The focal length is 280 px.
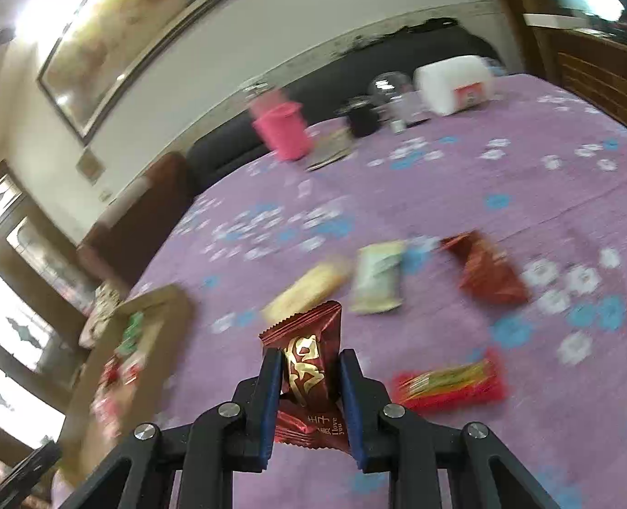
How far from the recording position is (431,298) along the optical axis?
18.1 centimetres

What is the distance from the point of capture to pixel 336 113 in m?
1.293

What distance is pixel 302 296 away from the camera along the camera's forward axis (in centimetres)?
23.5

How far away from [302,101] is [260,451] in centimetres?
148.9

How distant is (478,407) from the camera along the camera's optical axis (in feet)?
0.379

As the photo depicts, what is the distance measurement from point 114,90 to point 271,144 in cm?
189.7

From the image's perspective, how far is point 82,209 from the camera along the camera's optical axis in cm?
219.8

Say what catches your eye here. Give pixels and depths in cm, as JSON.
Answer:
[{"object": "red bar", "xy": [449, 384], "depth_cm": 12.2}, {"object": "pink cup", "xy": [284, 126], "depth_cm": 48.8}, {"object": "white box", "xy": [453, 83], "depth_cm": 31.5}]

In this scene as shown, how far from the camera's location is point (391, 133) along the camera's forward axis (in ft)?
1.358

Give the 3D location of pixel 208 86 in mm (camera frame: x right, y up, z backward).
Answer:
(-642, 1079, -1451)

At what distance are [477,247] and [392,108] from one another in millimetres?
372

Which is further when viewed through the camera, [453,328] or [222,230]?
[222,230]

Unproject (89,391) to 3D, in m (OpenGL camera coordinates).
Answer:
(-0.357, -0.206, -0.299)

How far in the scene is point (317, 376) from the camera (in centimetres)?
10.3

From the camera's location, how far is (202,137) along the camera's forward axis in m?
1.625

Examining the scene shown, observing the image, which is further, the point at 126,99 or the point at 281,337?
the point at 126,99

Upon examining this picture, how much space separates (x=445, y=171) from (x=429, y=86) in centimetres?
18.4

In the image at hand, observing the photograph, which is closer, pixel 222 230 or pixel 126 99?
pixel 222 230
